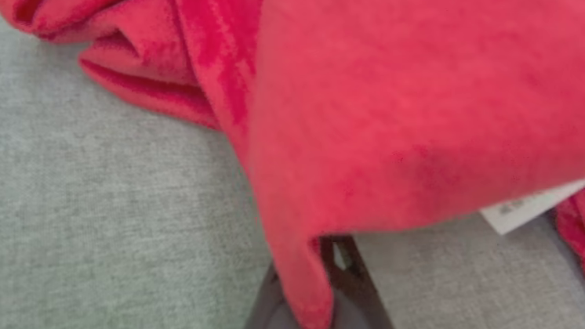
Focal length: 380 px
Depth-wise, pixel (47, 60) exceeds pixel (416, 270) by 2.4 centimetres.
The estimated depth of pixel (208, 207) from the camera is 11.2 centimetres.
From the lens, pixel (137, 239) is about 10.2 centimetres away.
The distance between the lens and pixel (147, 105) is 13.0 centimetres.
